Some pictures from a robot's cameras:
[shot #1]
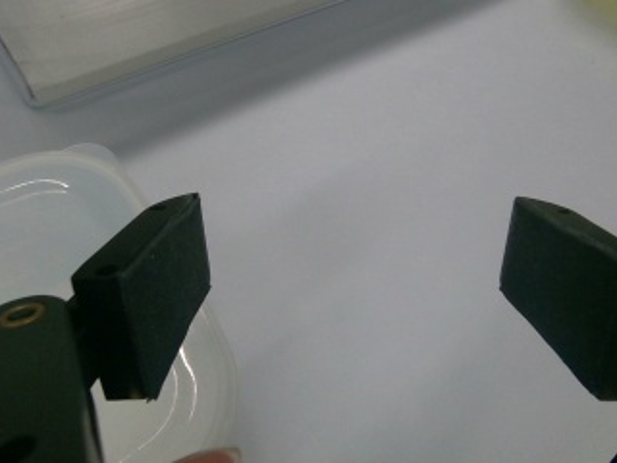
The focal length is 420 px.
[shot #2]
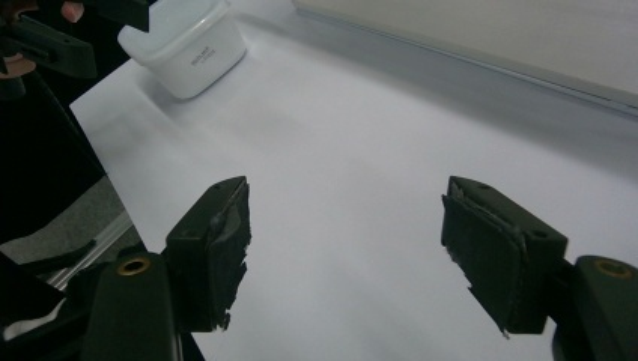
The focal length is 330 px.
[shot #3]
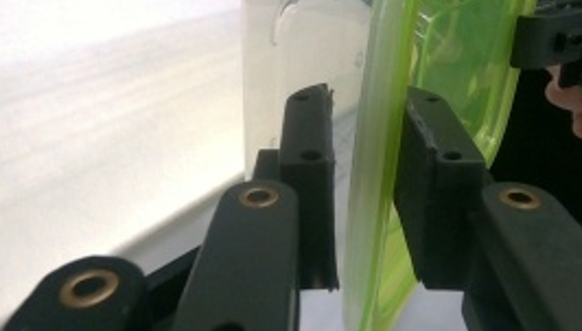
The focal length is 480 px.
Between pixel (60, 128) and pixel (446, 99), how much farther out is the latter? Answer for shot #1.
Depth-wise, pixel (446, 99) exceeds pixel (60, 128) by 0.049 m.
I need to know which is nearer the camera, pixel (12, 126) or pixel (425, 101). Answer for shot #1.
Pixel (12, 126) and pixel (425, 101) differ in depth, and the closer of them is pixel (12, 126).
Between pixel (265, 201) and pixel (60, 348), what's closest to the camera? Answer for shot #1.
Between pixel (265, 201) and pixel (60, 348), the lens is nearest to pixel (60, 348).
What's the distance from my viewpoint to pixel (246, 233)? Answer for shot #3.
From the lens, pixel (246, 233) is about 0.069 m away.
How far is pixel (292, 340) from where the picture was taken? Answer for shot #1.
Pixel (292, 340) lies at roughly 0.187 m from the camera.
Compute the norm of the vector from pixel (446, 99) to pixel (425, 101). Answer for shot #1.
The real-world distance between pixel (446, 99) and pixel (425, 101) is approximately 0.015 m.
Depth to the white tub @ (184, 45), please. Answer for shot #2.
The white tub @ (184, 45) has a depth from the camera of 0.331 m.
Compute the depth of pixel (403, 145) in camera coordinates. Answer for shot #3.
The distance from the camera to pixel (403, 145) is 0.098 m.
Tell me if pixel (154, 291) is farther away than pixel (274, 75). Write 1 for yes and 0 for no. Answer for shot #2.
0
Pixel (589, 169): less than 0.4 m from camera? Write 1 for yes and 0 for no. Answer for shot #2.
1
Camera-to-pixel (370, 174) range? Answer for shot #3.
The picture puts pixel (370, 174) at a depth of 0.102 m.
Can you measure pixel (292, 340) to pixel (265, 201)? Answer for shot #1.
Straight-line distance, pixel (292, 340) to pixel (265, 201): 0.070 m.
